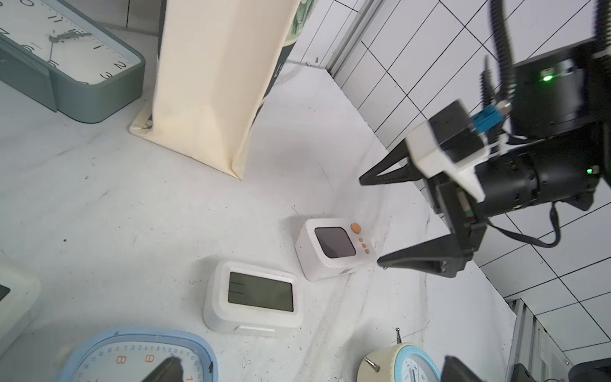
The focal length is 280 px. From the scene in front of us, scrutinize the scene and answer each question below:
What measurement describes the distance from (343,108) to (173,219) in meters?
0.51

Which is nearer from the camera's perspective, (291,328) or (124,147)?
(291,328)

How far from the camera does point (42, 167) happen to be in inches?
9.56

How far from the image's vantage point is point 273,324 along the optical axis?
0.24m

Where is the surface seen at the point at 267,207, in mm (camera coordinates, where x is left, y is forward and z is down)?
(48, 359, 21)

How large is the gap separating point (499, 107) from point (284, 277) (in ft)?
0.74

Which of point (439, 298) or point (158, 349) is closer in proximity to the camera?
point (158, 349)

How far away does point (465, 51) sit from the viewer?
610 mm

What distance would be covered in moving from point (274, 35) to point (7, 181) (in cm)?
24.1

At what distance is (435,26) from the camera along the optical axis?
0.64 m

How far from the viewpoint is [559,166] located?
247 millimetres

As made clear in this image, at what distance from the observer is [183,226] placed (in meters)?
0.28

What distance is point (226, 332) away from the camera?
9.54 inches

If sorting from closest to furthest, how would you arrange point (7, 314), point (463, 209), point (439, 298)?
1. point (7, 314)
2. point (463, 209)
3. point (439, 298)

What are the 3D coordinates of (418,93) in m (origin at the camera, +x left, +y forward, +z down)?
(-0.272, 0.684, -0.215)

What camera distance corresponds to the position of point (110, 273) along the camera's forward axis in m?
0.22

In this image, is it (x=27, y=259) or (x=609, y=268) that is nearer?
(x=27, y=259)

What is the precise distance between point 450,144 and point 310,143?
12.45 inches

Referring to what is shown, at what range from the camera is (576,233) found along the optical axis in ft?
1.74

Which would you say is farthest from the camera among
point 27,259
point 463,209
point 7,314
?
point 463,209

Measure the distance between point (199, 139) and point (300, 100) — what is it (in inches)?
12.29

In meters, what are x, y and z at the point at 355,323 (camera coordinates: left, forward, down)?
(-0.061, 0.329, 0.151)

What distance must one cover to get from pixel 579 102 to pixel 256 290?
1.002ft
